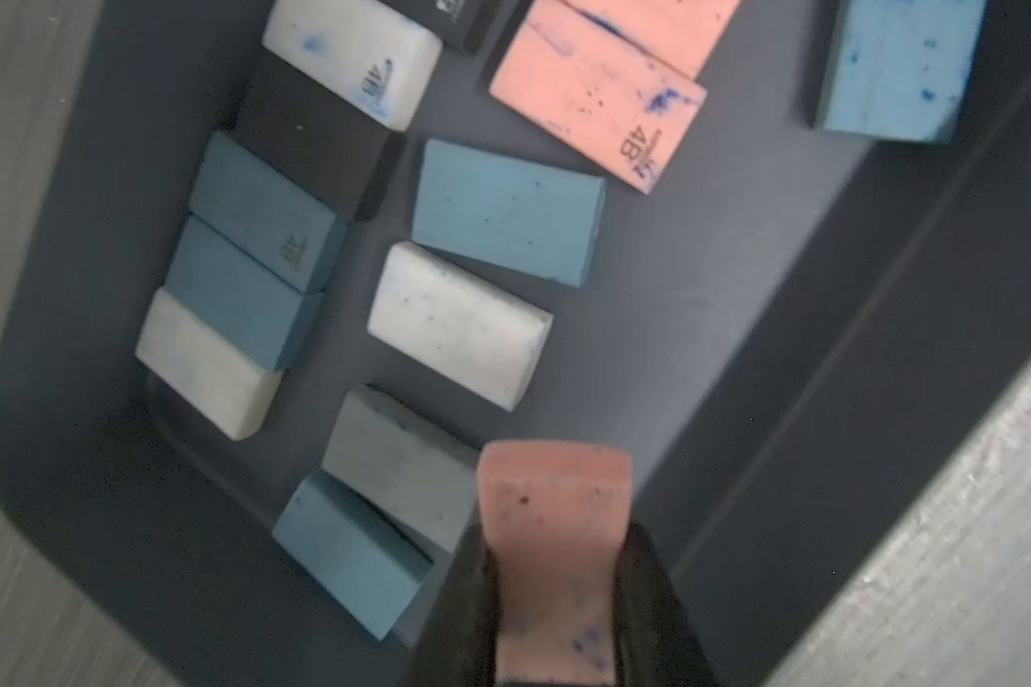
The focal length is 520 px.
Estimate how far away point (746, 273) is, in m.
0.124
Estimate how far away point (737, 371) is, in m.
0.127
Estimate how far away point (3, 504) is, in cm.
13.8
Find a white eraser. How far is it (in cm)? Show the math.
Pixel: (465, 327)
Endpoints: (378, 285), (536, 365)
Size in pixels = √((536 − 378)² + (365 − 285)²) = 177 px
Actual size ≈ 4.5 cm
Depth = focal length × actual size ÷ size in pixels = 520 × 4.5 ÷ 177 = 13.2 cm
